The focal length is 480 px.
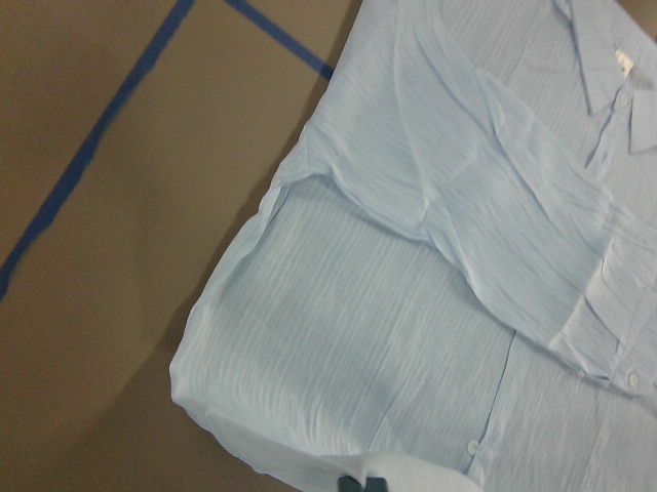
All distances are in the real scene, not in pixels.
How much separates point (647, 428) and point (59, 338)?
54.2 cm

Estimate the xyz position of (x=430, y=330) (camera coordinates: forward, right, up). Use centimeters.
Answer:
(39.0, 8.3, -6.7)

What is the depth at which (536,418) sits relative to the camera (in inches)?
16.95

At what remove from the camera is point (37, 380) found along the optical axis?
28.5 cm

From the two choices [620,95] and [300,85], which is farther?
[620,95]

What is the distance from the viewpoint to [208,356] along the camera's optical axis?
322 mm

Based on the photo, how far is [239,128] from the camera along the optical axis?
33.6 cm

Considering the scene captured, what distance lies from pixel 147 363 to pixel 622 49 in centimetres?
53.3

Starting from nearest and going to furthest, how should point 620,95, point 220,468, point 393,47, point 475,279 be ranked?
point 220,468, point 393,47, point 475,279, point 620,95

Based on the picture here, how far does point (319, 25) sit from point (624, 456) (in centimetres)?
49.4

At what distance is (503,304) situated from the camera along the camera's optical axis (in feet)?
1.377

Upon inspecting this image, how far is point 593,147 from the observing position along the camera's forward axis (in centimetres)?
46.7

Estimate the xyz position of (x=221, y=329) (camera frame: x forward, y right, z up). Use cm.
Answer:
(32.5, -7.3, -5.5)

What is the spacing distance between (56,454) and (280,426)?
0.140m

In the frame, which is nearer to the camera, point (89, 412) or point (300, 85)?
point (89, 412)

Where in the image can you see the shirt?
(411, 308)

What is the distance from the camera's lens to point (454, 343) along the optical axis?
1.306 ft

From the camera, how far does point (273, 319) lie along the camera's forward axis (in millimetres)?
340
